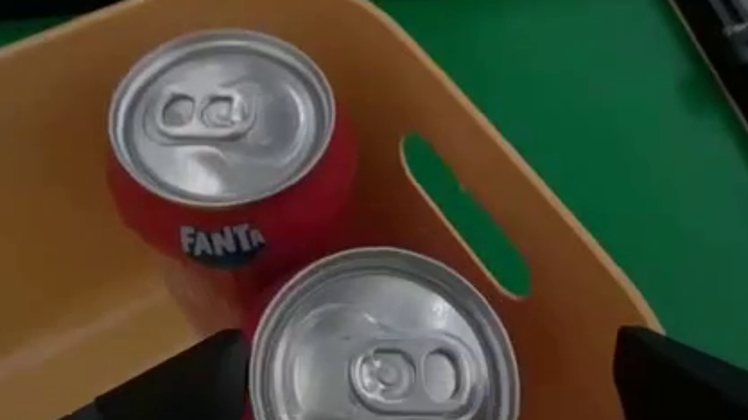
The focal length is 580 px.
What planar nudge makes the fingers point straight at the red can seen at (382,397)?
0.3 inches to the left, 0.4 inches down
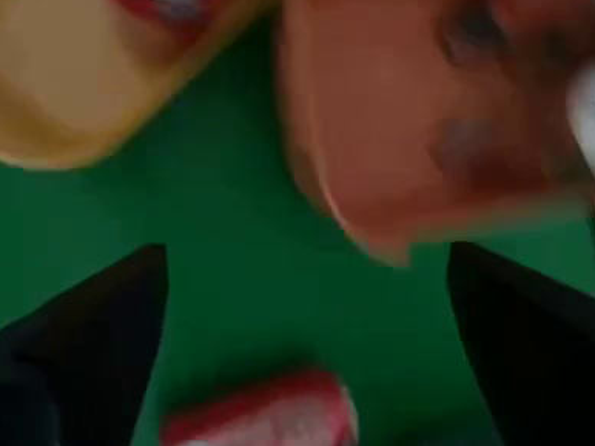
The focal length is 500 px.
What planar nudge makes the fingers point straight at the can seen at (261,418)?
0.2 inches to the left, 7.3 inches down
